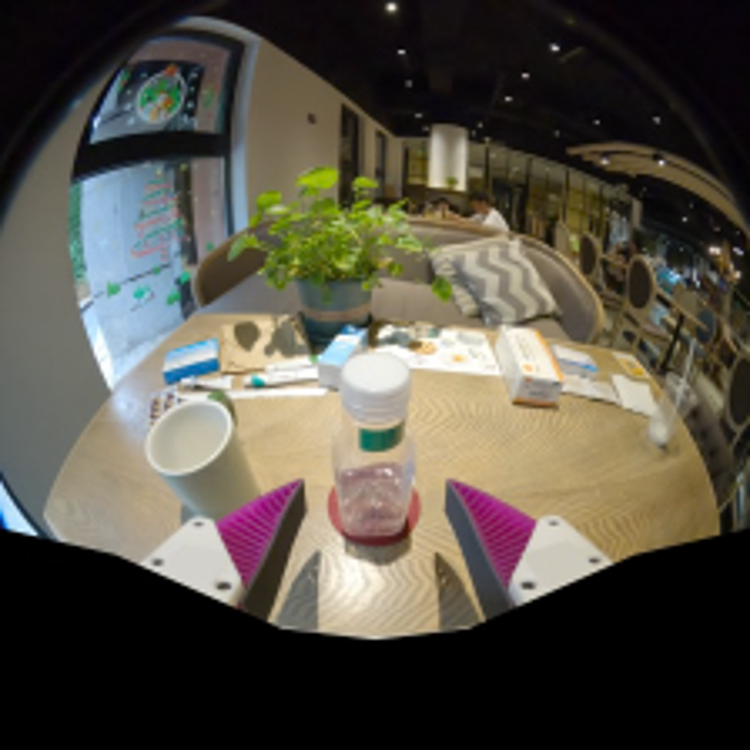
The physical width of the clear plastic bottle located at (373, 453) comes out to 4.9 centimeters.
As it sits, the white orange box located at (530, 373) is 5.2 centimeters tall.
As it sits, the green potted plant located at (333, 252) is 27.4 centimeters tall.
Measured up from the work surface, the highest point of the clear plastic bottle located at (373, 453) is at 16.8 centimeters.
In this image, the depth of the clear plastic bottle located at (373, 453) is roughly 17.1 centimeters.
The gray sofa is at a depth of 124.5 centimeters.
